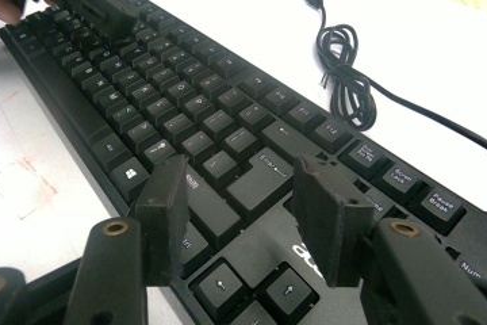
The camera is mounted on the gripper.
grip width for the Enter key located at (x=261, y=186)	2.0 centimeters
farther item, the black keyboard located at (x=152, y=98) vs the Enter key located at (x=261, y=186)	the black keyboard
